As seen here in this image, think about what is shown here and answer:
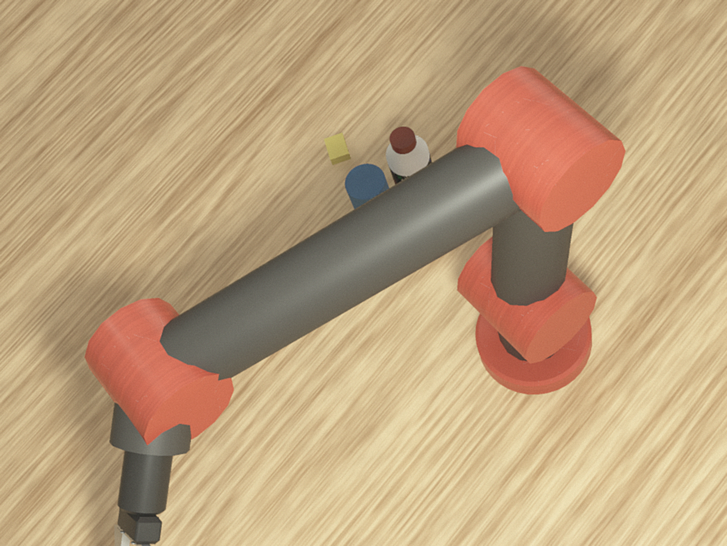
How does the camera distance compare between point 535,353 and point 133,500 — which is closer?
point 133,500

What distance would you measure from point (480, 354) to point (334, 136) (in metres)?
0.366

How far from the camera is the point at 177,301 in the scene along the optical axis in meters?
1.443

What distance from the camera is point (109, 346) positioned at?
1075 millimetres

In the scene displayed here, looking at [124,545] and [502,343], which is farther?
[502,343]

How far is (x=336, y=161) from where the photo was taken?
4.850 ft

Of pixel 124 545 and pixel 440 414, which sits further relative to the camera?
pixel 440 414

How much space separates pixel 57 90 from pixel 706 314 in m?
0.926

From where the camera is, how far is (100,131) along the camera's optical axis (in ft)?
5.191

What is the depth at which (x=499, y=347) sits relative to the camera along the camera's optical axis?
129.5 centimetres

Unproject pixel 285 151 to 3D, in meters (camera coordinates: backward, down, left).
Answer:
(-1.508, -0.157, 0.102)

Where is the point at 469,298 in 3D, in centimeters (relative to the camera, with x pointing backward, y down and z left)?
(-121.0, 2.6, -11.0)

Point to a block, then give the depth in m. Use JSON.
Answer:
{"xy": [337, 148], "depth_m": 1.477}

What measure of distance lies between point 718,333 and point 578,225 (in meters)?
0.206

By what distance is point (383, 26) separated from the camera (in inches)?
61.56

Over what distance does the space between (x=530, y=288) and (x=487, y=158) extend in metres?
0.195

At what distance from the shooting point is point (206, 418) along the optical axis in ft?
3.633

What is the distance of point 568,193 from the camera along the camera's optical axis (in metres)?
0.967
